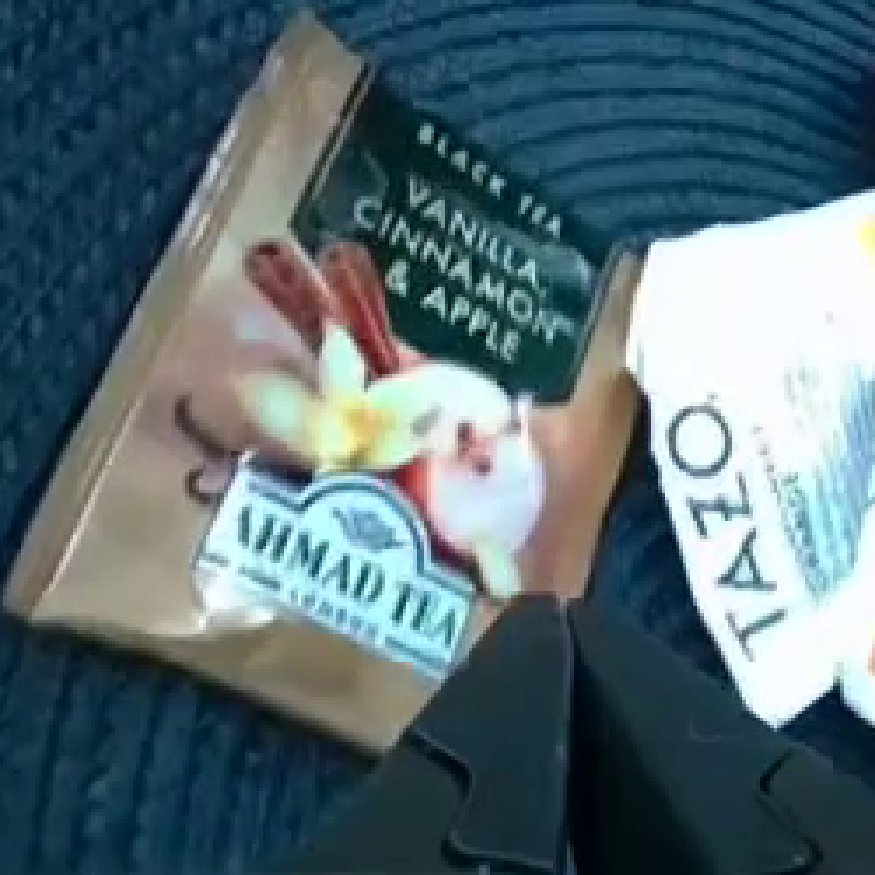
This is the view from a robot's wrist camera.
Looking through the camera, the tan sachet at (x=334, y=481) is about 12.8 cm away.
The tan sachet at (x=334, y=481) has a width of 6.3 cm.
